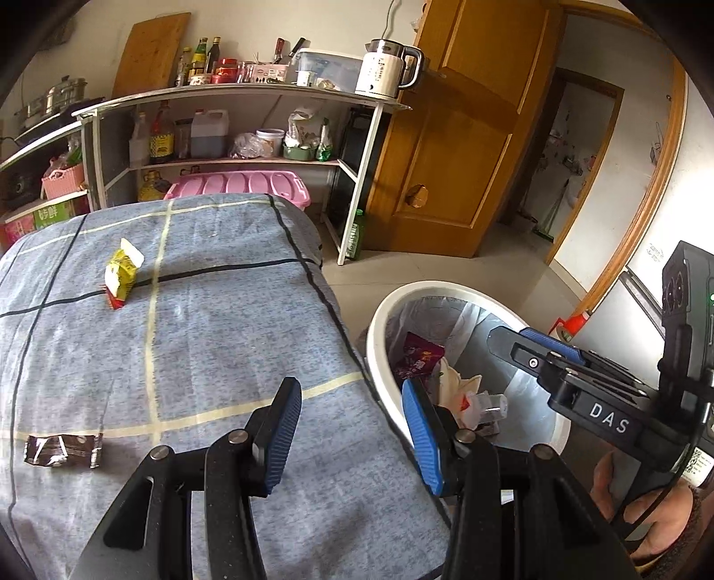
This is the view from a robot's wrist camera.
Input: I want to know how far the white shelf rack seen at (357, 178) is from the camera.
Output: 95.5 cm.
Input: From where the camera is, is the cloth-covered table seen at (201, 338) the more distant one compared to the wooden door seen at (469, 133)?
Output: No.
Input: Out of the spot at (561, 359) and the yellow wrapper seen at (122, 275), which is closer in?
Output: The spot at (561, 359).
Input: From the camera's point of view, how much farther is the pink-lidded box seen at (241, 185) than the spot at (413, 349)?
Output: 57.8 cm.
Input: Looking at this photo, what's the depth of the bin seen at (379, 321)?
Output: 24.4 cm.
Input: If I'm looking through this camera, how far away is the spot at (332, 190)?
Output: 130.6 cm.
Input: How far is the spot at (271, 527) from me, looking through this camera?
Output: 11.3 cm.
